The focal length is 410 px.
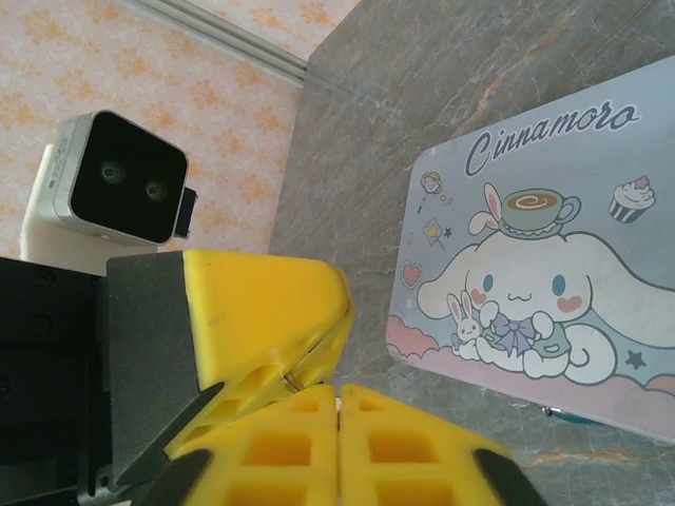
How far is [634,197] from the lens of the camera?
143 mm

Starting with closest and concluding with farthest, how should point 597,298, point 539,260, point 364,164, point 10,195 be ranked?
point 597,298 < point 539,260 < point 364,164 < point 10,195

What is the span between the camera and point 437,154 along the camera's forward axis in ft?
0.803

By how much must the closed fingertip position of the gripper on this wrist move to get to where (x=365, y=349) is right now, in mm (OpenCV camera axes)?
(22, 59, 298)

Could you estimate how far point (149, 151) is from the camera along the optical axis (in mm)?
156

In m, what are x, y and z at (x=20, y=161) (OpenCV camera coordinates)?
(-0.473, -0.129, 0.601)

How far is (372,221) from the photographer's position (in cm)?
43.4

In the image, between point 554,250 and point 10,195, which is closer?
point 554,250

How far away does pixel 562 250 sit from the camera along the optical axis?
16.2 cm

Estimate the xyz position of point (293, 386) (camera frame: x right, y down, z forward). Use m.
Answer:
(-0.013, 0.038, 0.114)

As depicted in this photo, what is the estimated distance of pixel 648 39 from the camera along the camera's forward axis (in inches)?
9.00

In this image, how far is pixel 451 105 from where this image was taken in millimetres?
366

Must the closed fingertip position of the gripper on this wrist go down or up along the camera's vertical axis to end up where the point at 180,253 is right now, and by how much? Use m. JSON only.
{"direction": "up", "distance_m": 0.034}

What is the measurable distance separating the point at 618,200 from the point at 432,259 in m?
0.097

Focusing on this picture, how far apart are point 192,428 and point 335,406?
0.149 ft

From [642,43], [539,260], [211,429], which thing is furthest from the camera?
[642,43]

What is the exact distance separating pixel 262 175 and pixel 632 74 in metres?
0.687

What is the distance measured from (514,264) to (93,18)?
0.776m

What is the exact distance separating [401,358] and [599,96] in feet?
0.511

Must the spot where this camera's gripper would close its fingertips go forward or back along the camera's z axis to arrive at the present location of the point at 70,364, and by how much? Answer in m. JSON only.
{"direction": "forward", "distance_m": 0.024}

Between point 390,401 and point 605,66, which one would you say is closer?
point 390,401

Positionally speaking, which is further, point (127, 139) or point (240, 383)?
point (127, 139)

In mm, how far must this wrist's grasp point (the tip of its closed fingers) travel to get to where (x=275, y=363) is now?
20

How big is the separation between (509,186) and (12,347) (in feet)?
0.636

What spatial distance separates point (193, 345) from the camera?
3.73 inches

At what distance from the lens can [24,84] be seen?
0.610 m

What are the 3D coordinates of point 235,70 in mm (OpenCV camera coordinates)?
(-200, -339, 773)
